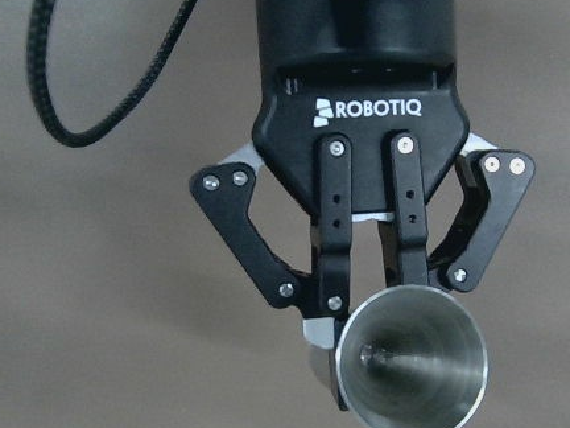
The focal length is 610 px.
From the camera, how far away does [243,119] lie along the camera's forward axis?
48.1 centimetres

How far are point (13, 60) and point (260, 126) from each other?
0.333m

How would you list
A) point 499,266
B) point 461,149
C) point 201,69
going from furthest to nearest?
point 201,69 > point 499,266 > point 461,149

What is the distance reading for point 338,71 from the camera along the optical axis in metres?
0.229

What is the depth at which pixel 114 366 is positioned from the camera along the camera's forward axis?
1.245ft

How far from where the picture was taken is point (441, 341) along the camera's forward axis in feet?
0.692

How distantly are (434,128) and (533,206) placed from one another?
260 mm

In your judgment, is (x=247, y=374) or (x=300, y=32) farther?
(x=247, y=374)

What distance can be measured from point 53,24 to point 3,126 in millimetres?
104

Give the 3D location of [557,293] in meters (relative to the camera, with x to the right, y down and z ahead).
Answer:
(0.196, 0.057, 0.423)

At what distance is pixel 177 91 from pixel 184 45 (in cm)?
4.9

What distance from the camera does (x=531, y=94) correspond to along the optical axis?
1.698 ft

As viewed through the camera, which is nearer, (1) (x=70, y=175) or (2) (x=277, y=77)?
(2) (x=277, y=77)

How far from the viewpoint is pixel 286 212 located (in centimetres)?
44.2

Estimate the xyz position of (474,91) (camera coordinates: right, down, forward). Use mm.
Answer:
(162, -104, 514)

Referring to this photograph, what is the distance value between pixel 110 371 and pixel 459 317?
0.825 ft

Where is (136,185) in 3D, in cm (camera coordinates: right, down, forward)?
(-10.4, -2.0, 44.4)

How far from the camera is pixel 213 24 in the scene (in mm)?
527

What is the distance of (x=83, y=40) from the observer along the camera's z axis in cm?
50.7

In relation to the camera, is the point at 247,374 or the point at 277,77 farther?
the point at 247,374

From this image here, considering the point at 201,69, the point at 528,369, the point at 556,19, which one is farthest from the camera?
the point at 556,19

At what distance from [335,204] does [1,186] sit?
29.4 centimetres

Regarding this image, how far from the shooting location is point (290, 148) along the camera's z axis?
236 millimetres
